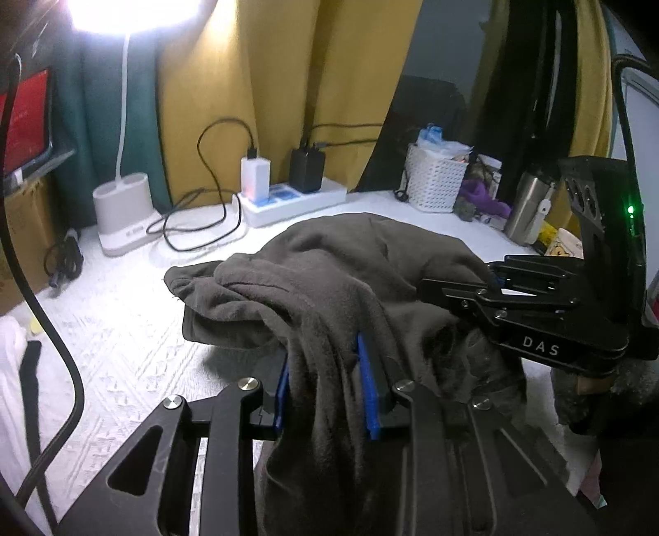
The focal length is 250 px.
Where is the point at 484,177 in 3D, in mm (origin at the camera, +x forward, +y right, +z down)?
(485, 368, -226)

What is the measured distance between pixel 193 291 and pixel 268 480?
110 mm

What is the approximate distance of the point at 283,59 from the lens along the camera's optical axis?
0.847 feet

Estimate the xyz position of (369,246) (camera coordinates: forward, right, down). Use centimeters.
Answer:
(16.3, 2.6, -1.7)

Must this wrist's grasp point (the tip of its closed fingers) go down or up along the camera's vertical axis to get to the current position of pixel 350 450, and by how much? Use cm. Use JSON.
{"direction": "down", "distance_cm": 3.8}

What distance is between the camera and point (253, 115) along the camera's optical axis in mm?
290

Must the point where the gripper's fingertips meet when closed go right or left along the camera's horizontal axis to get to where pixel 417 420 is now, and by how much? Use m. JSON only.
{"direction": "right", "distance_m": 0.025}

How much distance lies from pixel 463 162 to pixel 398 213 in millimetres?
173

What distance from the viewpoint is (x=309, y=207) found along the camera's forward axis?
38.5 cm

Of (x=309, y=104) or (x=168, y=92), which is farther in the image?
(x=309, y=104)

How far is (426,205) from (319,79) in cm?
29.8

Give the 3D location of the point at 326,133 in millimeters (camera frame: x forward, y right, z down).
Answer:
(380, -3, -234)

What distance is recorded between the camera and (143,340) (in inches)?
6.87

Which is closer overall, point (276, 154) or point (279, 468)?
point (279, 468)

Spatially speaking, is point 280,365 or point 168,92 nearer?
point 280,365

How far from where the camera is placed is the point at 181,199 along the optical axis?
0.348 meters

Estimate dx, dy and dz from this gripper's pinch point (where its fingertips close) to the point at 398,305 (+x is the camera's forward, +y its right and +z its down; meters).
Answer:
(0.022, 0.043, -0.015)

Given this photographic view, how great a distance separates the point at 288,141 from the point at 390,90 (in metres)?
0.186

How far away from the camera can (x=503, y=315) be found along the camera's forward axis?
0.112m

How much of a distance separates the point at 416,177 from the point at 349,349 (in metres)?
0.433

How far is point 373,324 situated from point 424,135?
408 millimetres

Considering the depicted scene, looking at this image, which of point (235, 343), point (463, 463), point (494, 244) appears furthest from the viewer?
point (494, 244)

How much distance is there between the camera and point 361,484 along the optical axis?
0.255 ft

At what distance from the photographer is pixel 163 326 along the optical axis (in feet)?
0.629

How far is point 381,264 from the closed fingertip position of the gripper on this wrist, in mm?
59

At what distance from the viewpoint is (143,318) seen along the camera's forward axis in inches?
7.55

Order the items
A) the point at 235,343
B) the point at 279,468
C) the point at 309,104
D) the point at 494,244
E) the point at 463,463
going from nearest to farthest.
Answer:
the point at 463,463, the point at 279,468, the point at 235,343, the point at 309,104, the point at 494,244
